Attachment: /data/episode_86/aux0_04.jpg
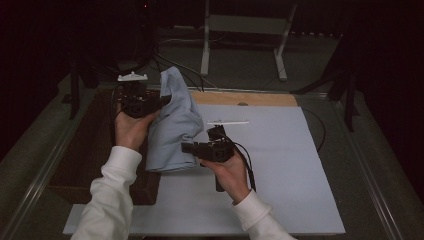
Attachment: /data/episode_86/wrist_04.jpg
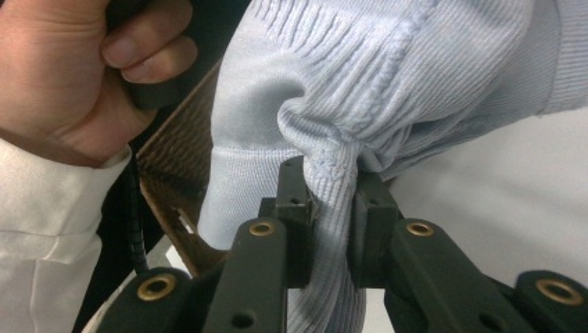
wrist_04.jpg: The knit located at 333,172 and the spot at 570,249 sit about 225 mm from each other.
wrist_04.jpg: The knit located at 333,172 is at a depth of 86 mm.
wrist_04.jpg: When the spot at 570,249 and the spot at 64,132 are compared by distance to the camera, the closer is the spot at 64,132.
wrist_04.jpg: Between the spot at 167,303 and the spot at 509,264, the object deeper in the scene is the spot at 509,264.
